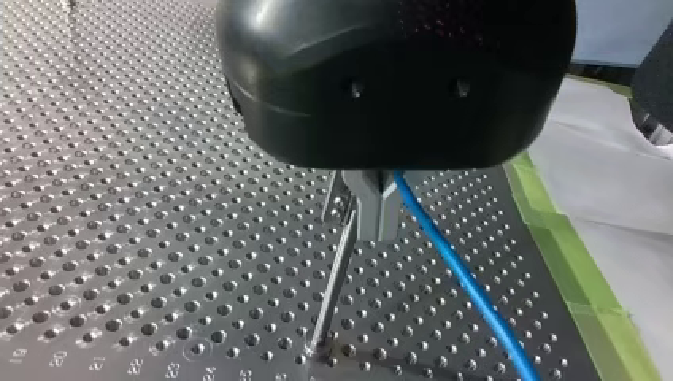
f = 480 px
**How far back from the lens is point (545,262)? (in centimetres) Number only.**
41.1

**Okay, point (481,327) versus point (323,361): which one's closer to the camera?**
point (323,361)

**Distance to point (129,102) exceeds distance to point (257,353) by how much? (in centimetres) Number only.**
18.6

**Estimate how far point (481,327) lies from point (323,361) in the physical scene. (in centimetres) Number only.**
11.9

